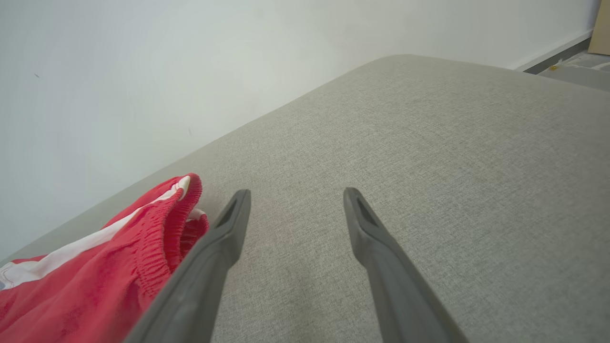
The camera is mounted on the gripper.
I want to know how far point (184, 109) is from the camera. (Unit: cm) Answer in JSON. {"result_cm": 57.8}
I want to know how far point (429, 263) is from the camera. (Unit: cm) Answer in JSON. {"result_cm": 14.2}
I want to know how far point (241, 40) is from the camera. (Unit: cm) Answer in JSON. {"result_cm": 53.4}
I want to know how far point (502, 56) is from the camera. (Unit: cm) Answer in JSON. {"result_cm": 71.5}
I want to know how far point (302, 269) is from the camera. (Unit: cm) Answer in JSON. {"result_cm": 16.7}
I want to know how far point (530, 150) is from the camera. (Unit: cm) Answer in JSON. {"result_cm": 17.2}
